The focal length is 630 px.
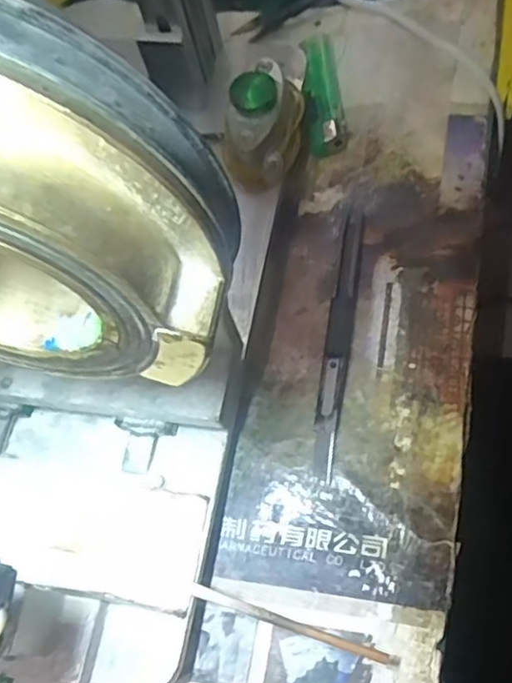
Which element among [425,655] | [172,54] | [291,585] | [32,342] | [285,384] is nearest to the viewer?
[32,342]

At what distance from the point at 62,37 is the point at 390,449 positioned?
0.673 feet

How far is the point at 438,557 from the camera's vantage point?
26.1 centimetres

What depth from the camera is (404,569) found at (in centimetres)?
26.1

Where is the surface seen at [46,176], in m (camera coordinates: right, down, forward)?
(-0.045, -0.034, 0.152)

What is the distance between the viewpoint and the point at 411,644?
0.810 feet

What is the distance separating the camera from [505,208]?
3.711 feet

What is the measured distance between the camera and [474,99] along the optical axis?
35.9 centimetres

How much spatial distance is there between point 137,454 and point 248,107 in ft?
0.576

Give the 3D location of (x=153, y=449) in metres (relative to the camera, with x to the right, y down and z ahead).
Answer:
(-0.045, 0.050, 0.285)

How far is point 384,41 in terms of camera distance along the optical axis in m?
0.391

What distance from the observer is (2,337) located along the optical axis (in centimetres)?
21.2

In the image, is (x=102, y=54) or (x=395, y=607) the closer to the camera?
(x=102, y=54)

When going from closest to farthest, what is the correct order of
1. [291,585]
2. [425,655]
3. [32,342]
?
[32,342], [425,655], [291,585]

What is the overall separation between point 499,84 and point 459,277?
0.116m

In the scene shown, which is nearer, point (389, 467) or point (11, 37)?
point (11, 37)

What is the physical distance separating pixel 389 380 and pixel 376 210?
9.8 centimetres

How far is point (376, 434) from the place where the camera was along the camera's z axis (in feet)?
0.956

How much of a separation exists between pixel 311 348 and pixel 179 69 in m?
0.157

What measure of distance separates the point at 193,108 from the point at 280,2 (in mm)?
112

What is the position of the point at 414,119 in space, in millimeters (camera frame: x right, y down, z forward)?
(88, -117, 367)

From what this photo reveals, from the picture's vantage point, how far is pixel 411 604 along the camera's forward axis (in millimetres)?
254

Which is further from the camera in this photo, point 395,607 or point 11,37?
point 395,607
